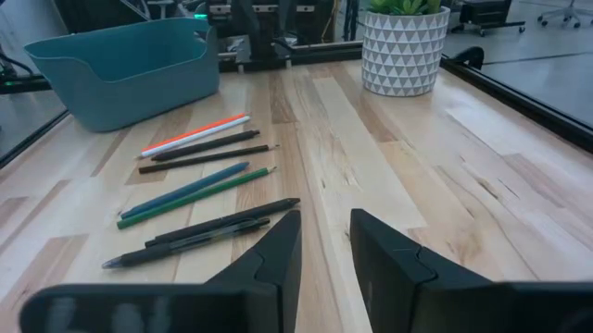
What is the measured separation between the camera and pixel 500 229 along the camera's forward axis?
263 mm

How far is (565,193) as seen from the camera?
0.295 m

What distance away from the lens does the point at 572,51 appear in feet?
11.276

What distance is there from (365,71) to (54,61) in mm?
461

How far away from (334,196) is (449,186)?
0.400 ft

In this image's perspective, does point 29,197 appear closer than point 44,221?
No

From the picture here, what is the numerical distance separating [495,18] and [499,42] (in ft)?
1.874

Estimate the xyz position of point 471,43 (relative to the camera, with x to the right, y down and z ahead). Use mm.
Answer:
(2319, -1651, 3977)

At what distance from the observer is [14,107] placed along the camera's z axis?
587mm

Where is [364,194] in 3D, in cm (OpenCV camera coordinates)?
(7.0, 2.8, 31.2)

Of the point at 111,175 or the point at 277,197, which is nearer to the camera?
the point at 277,197

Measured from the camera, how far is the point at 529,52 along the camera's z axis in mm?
3501

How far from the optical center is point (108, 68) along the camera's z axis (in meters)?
0.569

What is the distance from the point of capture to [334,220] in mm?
285

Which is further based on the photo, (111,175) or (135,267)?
(111,175)

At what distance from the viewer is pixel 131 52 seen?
1.939 ft

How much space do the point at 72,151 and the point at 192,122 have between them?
170 mm

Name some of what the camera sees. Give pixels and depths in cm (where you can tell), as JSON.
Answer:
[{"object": "pens", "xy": [200, 230], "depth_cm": 27.0}, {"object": "wooden table", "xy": [445, 185], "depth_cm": 31.7}, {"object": "white patterned plant pot", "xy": [403, 51], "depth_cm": 46.5}, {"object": "pencils", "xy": [195, 136], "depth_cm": 42.9}, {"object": "teal bin", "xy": [130, 68]}]
